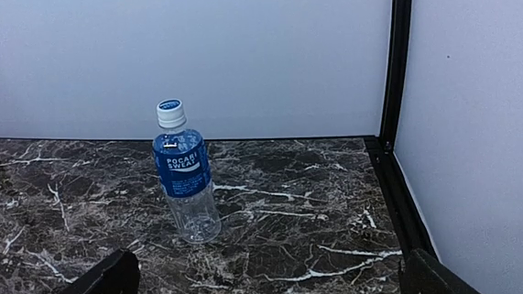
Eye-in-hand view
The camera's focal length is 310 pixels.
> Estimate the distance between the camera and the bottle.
That's 0.342 meters.
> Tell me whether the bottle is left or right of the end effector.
Should be left.
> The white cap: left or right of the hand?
Left, as far as I can tell.
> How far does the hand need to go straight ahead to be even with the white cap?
That'd be 0.240 meters.
